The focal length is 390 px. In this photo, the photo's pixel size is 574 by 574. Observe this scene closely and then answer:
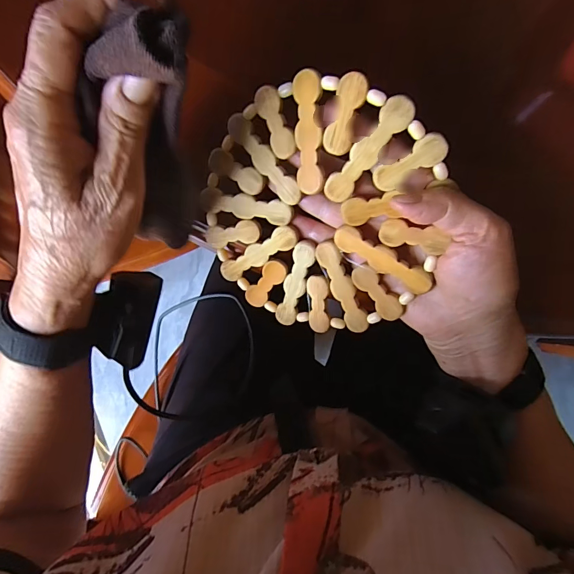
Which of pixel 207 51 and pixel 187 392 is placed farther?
pixel 187 392

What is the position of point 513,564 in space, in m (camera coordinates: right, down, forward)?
(0.117, 0.144, 0.201)

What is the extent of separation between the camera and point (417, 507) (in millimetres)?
232

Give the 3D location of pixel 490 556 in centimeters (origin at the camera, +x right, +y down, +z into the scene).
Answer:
(10.8, 14.3, 20.6)

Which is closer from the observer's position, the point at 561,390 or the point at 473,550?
the point at 473,550

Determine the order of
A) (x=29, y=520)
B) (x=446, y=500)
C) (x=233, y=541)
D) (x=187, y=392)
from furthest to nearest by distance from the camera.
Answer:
(x=187, y=392) → (x=29, y=520) → (x=446, y=500) → (x=233, y=541)

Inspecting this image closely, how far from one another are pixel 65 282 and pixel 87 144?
75mm

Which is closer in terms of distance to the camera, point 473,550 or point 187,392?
point 473,550

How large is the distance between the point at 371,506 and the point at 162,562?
0.392 feet

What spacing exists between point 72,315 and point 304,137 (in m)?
0.172

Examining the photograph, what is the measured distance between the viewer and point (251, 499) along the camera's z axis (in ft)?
0.776

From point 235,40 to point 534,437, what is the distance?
36.9cm

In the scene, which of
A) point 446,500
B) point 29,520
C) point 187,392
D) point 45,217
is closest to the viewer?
point 45,217

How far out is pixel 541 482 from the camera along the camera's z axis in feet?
0.890

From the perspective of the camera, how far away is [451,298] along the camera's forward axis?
0.232 meters

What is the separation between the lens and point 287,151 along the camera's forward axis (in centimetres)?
23.8

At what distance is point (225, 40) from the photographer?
30.5 cm

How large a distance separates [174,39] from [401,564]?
26.5 cm

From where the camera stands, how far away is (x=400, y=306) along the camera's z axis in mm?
250

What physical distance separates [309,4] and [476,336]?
0.290 metres

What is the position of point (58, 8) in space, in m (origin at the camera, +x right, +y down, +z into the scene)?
(-0.093, -0.114, 0.158)

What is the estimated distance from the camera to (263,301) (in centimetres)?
28.9

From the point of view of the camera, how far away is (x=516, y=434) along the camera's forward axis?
262 millimetres
